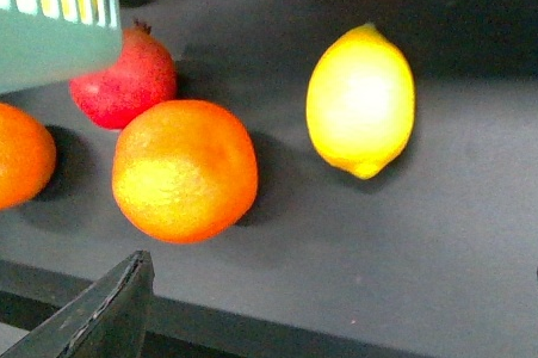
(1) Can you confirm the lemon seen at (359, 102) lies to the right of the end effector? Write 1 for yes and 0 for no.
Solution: 1
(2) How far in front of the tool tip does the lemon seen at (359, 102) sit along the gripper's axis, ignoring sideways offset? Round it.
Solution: Moving straight along its axis, the tool tip reaches the level of the lemon seen at (359, 102) after 18cm.
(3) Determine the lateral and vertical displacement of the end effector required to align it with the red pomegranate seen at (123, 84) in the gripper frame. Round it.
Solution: The sideways and vertical offset from the gripper's axis to the red pomegranate seen at (123, 84) is 13cm to the left and 5cm down.
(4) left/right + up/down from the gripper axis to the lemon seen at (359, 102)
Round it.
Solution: In the gripper frame, pointing the fingers straight at the lemon seen at (359, 102) calls for a shift of 2cm to the right and 4cm down.
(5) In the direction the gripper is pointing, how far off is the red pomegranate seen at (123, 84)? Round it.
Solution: The approach depth from the fingertips to the red pomegranate seen at (123, 84) is about 24cm.
